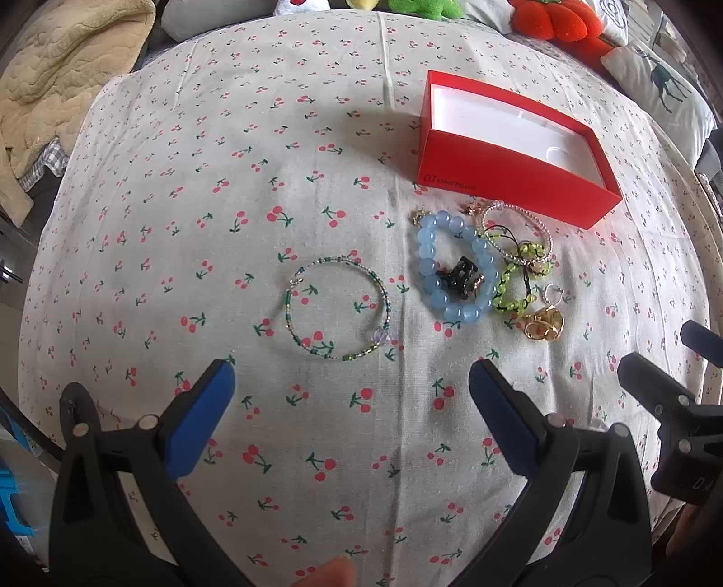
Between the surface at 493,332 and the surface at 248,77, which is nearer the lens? the surface at 493,332
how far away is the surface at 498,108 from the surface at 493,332 19.3 cm
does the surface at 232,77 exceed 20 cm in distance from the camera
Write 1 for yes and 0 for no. 1
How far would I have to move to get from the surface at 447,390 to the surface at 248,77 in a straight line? 39.2 cm
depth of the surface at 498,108 18.4 cm
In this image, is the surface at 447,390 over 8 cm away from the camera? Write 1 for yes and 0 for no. 1
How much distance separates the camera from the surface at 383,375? 14.5 cm
